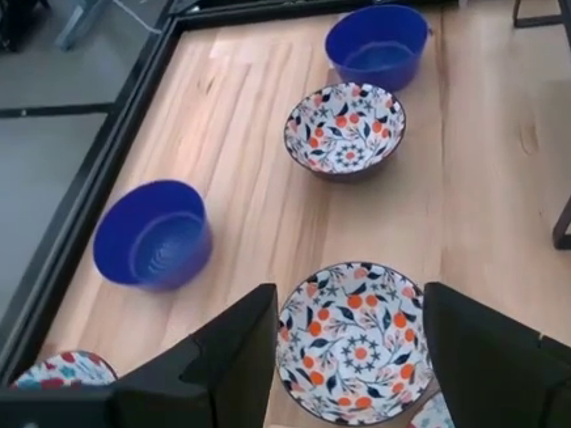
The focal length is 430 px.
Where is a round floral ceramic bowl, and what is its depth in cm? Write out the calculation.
Pixel: (354, 367)
Edges: (341, 264), (362, 424)
Apparent size = sqrt((362 - 341)^2 + (424 - 264)^2) = 161 px
True size: about 11.7 cm
Distance = focal length * true size / apparent size = 430 * 11.7 / 161 = 31.2 cm
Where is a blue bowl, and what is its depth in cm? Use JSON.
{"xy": [152, 241], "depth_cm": 46.1}
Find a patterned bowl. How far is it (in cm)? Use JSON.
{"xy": [71, 369], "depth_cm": 36.1}
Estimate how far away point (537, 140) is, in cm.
42.3
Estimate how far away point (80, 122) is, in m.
2.052
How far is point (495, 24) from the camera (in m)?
0.520
